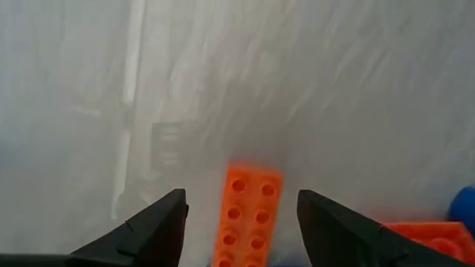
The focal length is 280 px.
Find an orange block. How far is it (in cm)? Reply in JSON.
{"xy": [252, 187], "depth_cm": 15.6}
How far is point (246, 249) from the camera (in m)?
0.161
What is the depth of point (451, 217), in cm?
17.0
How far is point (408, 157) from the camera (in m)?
0.166
